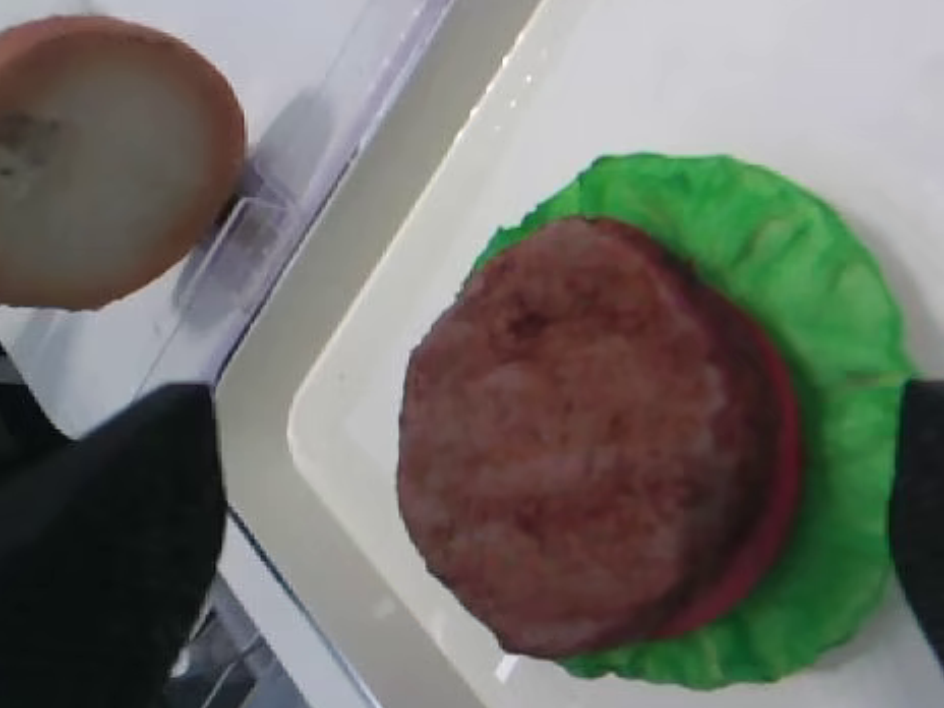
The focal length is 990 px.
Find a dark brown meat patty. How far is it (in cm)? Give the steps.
Position in the image: (586, 420)
Edges: (441, 578), (719, 300)
Size in pixels = √((719 - 441)² + (578 - 300)²) = 393 px
Physical size ≈ 8.1 cm
Depth = focal length · physical size / size in pixels = 990 · 8.1 / 393 = 20.4 cm
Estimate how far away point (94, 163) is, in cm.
29.3
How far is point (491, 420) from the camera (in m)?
0.21
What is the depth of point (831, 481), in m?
0.20
